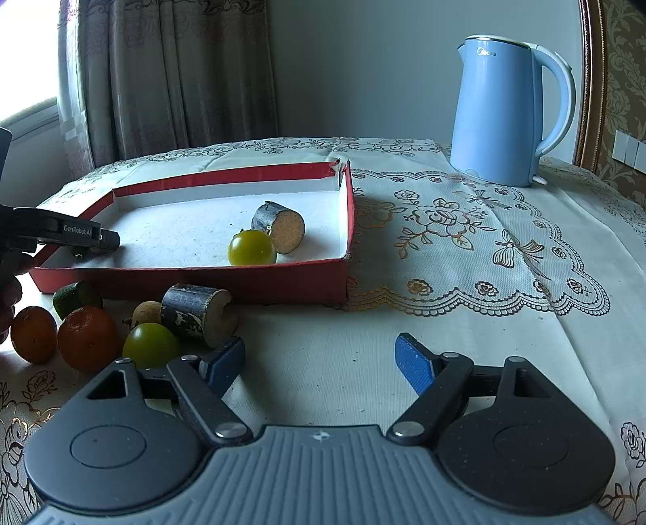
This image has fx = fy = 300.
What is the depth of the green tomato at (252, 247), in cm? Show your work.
True size: about 3.2 cm
Endpoints: (228, 247), (274, 247)
Apparent size = 274 - 228 = 46 px
Depth = focal length * true size / apparent size = 300 * 3.2 / 46 = 20.9 cm
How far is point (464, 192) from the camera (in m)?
0.34
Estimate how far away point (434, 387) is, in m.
0.07
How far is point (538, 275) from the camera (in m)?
0.20
